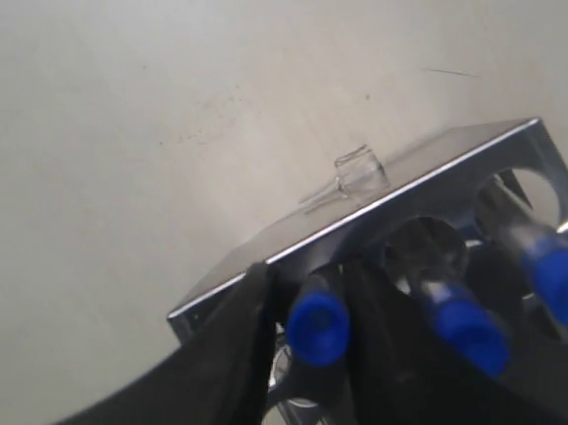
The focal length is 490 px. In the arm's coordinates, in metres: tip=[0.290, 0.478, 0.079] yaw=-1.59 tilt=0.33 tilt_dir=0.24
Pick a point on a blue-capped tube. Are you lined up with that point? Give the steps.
Blue-capped tube: pixel (319, 327)
Where the gripper would land: (312, 296)
Gap right in the picture ≈ 0.003 m
Gap up in the picture ≈ 0.001 m
Picture right, in the arm's axes = (cos(yaw), sin(yaw)) = (cos(-1.59), sin(-1.59)) = (-0.019, -1.000)
Picture up, in the arm's axes = (-sin(yaw), cos(yaw)) = (1.000, -0.019)
Move = gap right × picture right + gap up × picture up = 0.003 × (-0.019, -1.000) + 0.001 × (1.000, -0.019) = (0.001, -0.003) m
Goal = tip + move = (0.290, 0.478) + (0.001, -0.003) = (0.291, 0.475) m
Distance to move = √(0.001² + (-0.003)²) = 0.003 m
Lined up (within 0.02 m)? 0.003 < 0.02, so yes
